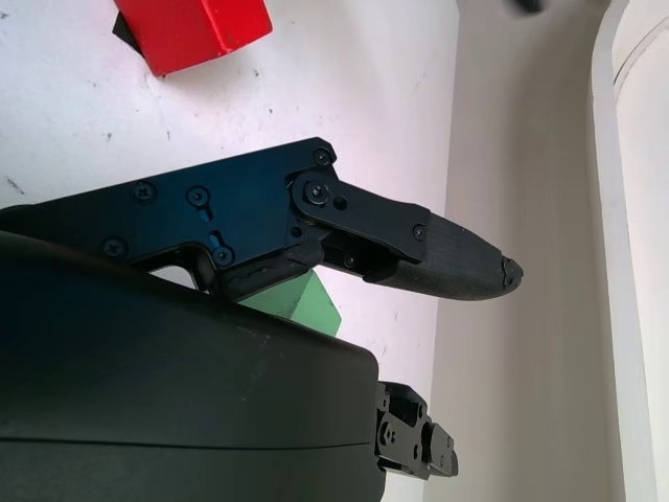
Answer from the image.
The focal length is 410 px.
**Question:** Between point <539, 86> and point <318, 28>, what's closest to the camera?
**Answer:** point <318, 28>

**Question:** I need to know which of point <183, 178> and point <282, 128> is farther from the camera.
**Answer:** point <282, 128>

**Question:** Could you estimate how far point <550, 470> is from the camera? I need it in mm. Just the number.
**Answer:** 492

**Question:** How much distance separates the camera from point <246, 182>? I need it in mm. Just the number.
**Answer:** 82

**Question:** Distance of point <438, 87> from the lens? I need it in mm. Just the number.
**Answer:** 666

**Question:** Measure point <318, 28> to point <282, 128>, straight line. I need it in mm. Just the number.
**Answer:** 105

